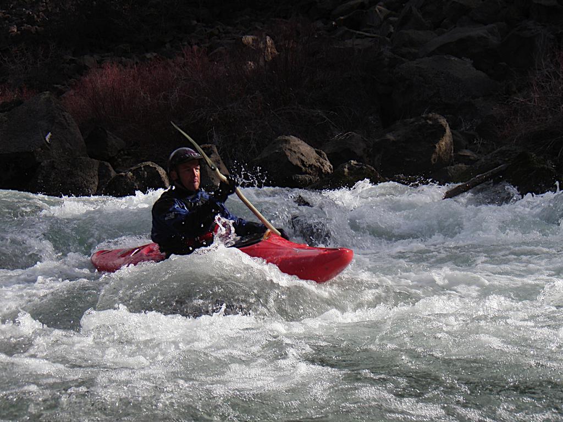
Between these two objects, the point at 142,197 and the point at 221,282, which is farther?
the point at 142,197

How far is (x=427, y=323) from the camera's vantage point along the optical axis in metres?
3.77

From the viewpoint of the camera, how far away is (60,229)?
7133 mm

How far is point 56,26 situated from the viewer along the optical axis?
21.1m

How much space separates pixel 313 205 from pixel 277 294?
148 inches

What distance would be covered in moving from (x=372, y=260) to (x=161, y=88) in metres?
8.35

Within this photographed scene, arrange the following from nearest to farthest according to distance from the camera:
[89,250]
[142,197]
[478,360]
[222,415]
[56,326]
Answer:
[222,415], [478,360], [56,326], [89,250], [142,197]

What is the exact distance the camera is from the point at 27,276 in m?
5.62

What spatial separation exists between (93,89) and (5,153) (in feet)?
13.0

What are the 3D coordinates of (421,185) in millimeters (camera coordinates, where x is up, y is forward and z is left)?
(330, 9141, -1848)

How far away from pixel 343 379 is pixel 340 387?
0.09 m

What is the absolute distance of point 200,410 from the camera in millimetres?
2641

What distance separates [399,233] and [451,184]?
2079mm

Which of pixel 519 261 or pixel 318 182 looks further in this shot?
pixel 318 182

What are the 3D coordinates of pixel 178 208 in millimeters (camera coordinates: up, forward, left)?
(17, 4684, 698)

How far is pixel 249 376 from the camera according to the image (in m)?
3.04

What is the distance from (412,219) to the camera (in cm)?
745

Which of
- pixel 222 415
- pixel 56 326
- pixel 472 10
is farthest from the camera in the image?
pixel 472 10

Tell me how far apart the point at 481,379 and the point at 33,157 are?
8.85 metres

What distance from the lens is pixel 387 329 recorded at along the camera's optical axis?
3.71 meters

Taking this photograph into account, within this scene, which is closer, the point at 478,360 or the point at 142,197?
the point at 478,360

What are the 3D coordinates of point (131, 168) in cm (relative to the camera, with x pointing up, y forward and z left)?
(58, 940, 203)

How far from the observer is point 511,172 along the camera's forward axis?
7.79 meters
